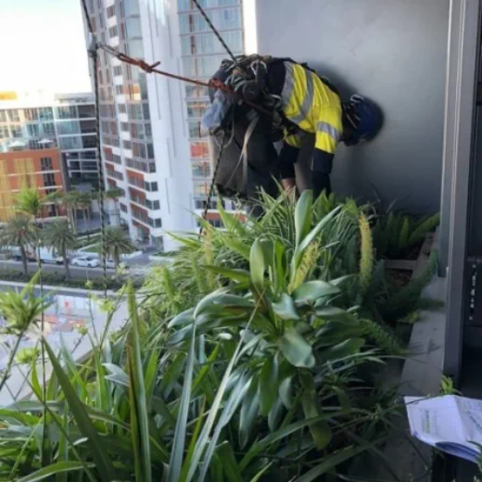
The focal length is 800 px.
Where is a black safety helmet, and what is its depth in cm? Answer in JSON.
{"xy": [361, 119], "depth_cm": 498.6}
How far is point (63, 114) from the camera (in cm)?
337.7
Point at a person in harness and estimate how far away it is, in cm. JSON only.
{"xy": [277, 119], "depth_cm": 455.7}
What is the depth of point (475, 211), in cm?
283.3
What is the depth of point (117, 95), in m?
3.752
